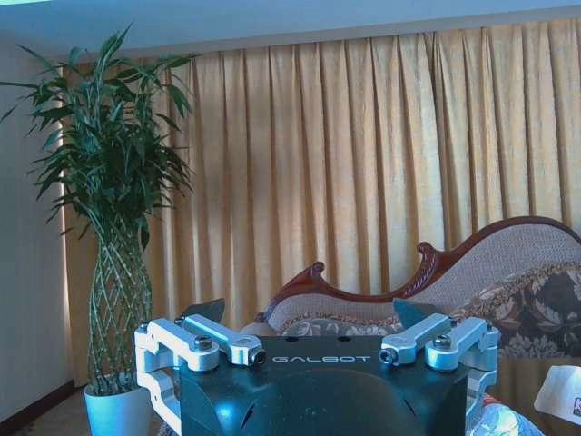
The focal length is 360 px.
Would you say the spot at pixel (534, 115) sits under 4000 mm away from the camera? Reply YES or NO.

YES

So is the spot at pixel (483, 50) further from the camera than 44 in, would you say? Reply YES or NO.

YES

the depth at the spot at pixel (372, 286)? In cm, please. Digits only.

238.9

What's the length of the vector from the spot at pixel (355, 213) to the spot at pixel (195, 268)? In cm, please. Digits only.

115.5

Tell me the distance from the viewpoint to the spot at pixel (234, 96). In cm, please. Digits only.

248.2

